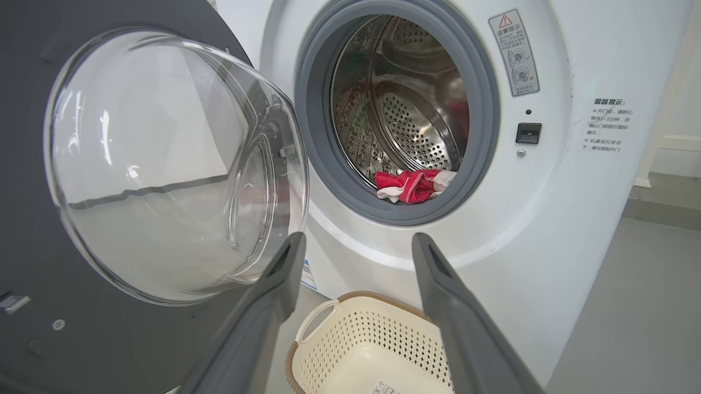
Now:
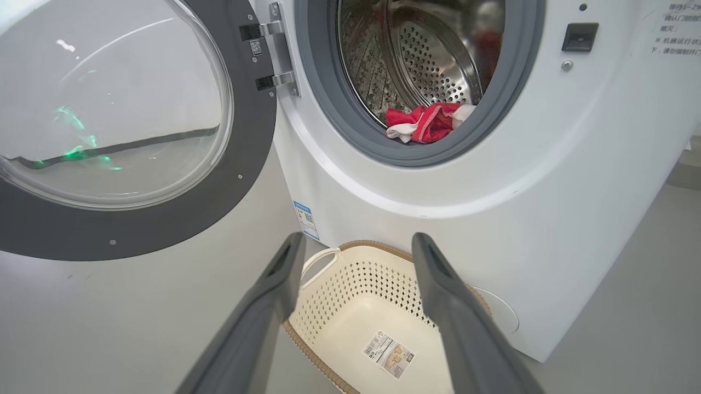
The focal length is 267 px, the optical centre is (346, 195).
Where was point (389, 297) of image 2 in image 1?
[387, 346]
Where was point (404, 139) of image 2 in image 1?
[393, 199]
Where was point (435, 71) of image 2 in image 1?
[415, 132]
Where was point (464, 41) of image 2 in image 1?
[438, 110]
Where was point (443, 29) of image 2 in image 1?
[420, 100]
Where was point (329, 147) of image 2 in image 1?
[326, 205]
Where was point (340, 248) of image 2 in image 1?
[339, 300]
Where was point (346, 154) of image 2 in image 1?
[342, 212]
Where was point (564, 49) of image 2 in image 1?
[517, 141]
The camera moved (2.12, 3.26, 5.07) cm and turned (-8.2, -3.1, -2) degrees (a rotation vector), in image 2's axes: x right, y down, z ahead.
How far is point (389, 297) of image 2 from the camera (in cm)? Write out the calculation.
Match in image 1: (387, 346)
Lens distortion: small
Without the rotation = (387, 346) rotated by (8.2, 3.1, 2) degrees = (394, 302)
Shift in x = 394 − 389 = 5 px, too small to triangulate
Estimated depth ≈ 53.3 cm
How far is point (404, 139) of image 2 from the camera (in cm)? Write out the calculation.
Match in image 1: (393, 199)
Lens distortion: small
Without the rotation = (393, 199) rotated by (8.2, 3.1, 2) degrees = (409, 162)
Shift in y = 162 − 139 = 23 px
Pixels from centre = 162 − 195 = -33 px
Depth = (focal length × move down − pixels from centre × move ahead) ÷ shift = (267 × 3.26 − (-33) × 5.07) ÷ 23 = (870.42 − (-167.31)) ÷ 23 = 1037.73 ÷ 23 = 45.1 cm
